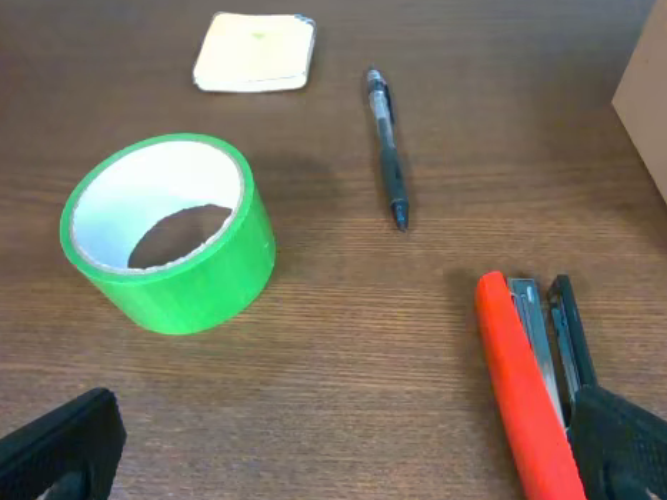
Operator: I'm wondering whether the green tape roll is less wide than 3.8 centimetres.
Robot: No.
